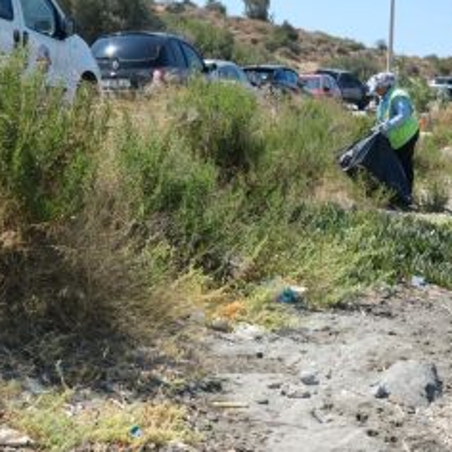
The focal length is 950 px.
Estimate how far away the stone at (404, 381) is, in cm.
462.5
